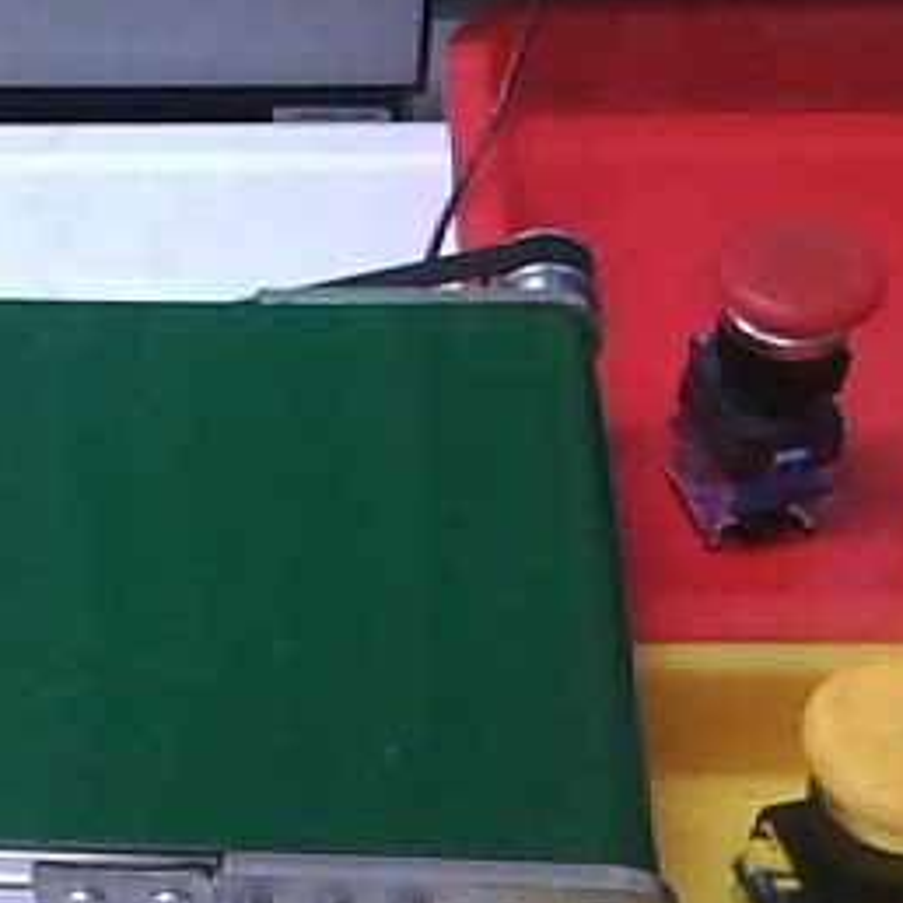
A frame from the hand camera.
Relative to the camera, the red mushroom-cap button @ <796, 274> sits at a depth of 15 in.
